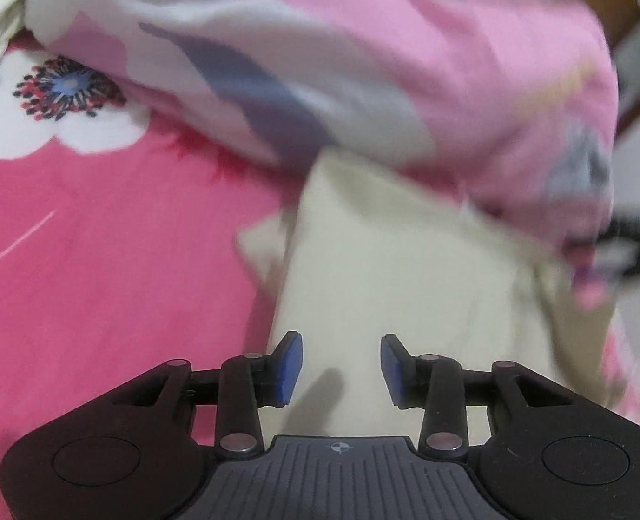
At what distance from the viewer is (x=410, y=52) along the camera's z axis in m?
0.22

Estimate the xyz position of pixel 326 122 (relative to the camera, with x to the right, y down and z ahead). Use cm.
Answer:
(0.4, -11.0, 26.4)

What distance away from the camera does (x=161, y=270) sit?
19.7cm

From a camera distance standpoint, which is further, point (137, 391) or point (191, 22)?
point (191, 22)

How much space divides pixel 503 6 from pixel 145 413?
0.46 metres

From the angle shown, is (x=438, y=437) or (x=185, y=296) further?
(x=185, y=296)

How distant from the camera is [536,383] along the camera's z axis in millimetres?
77

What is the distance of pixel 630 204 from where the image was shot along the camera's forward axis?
50.19 inches

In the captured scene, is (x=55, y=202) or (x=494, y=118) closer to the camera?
(x=55, y=202)

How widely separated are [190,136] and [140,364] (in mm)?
202

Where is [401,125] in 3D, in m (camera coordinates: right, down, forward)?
(0.066, -0.111, 0.267)

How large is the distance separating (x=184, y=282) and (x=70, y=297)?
0.239 ft

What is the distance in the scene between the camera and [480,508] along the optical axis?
1.58 inches

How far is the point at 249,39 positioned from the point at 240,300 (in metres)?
0.19

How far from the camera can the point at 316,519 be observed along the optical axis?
0.136 ft

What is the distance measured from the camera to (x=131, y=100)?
0.26 metres

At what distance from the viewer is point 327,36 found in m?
0.22
